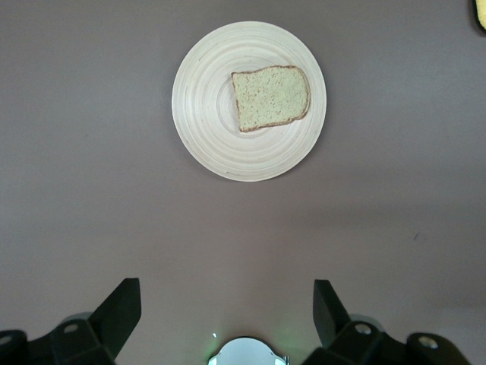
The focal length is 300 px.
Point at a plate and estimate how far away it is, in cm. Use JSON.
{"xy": [259, 155], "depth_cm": 60.5}
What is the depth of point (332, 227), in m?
0.651
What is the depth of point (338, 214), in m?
0.645
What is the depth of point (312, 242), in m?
0.661
